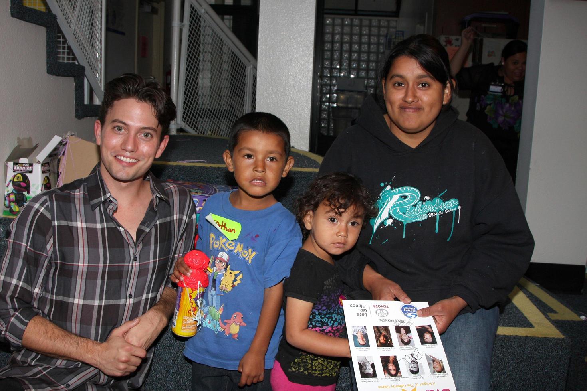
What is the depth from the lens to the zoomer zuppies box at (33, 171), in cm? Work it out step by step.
Opposite edges: (61, 136), (3, 216)
Physical span across the line of sight: about 48.3 cm
Span in the image = sqrt((61 - 3)^2 + (216 - 136)^2) = 99 px
Focal length: about 460 px
Depth = focal length * physical span / span in the image = 460 * 48.3 / 99 = 224.4 cm
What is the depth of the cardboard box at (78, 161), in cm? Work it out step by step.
Opposite edges: (69, 135), (69, 182)
Physical span across the line of sight: about 24.6 cm
Span in the image = 182 - 135 = 47 px
Depth = focal length * physical span / span in the image = 460 * 24.6 / 47 = 240.8 cm
